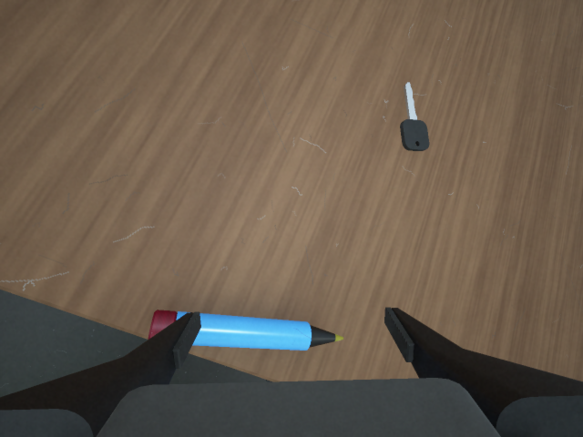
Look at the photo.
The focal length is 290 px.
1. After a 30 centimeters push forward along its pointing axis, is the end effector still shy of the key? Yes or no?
No.
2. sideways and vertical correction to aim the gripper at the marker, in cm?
2.2 centimeters left, 2.9 centimeters down.
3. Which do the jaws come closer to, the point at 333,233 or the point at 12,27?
The point at 333,233.
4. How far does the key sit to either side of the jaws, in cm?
9.5 centimeters right.
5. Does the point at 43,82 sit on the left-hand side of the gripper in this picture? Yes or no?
Yes.
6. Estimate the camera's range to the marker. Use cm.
14.9 centimeters.
